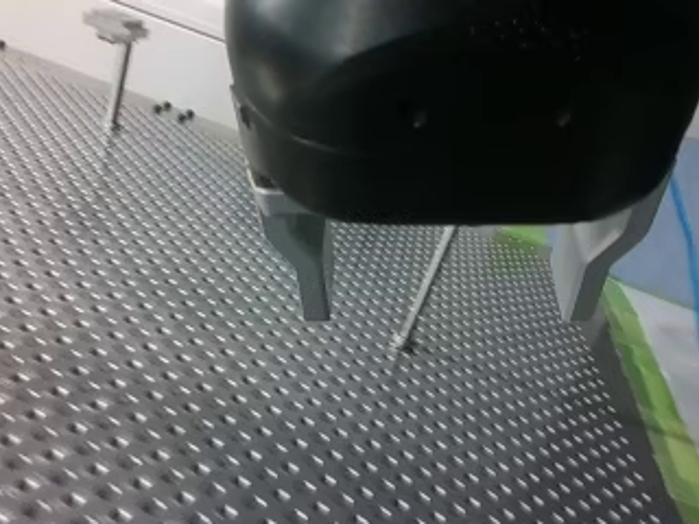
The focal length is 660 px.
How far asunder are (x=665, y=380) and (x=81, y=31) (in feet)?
3.901

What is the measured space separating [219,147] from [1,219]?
330 millimetres

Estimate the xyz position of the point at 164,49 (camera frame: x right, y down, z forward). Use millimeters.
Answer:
(-346, -400, 1295)

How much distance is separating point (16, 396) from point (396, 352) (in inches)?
9.61

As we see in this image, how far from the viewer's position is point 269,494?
314 millimetres

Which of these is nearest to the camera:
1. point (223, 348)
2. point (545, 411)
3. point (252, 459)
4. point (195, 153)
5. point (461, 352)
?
point (252, 459)

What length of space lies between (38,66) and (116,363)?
58.7 cm

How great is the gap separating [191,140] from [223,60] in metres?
0.581

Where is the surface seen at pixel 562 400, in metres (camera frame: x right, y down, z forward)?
(0.160, 0.105, 0.489)

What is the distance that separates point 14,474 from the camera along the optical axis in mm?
283

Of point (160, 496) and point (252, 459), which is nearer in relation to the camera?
point (160, 496)

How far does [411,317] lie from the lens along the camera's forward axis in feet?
1.573

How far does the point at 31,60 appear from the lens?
0.837m

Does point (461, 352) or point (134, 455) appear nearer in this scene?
point (134, 455)

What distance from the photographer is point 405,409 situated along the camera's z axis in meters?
0.414

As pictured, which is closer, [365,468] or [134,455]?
[134,455]

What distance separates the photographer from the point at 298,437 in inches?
14.08

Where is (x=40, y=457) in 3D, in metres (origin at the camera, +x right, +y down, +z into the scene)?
(-0.133, 0.085, 0.295)

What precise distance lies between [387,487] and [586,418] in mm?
202

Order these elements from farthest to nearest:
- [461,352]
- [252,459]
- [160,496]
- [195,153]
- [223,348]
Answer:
[195,153]
[461,352]
[223,348]
[252,459]
[160,496]

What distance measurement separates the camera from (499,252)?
767mm

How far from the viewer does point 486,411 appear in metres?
0.441

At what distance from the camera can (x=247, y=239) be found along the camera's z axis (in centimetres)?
57.2
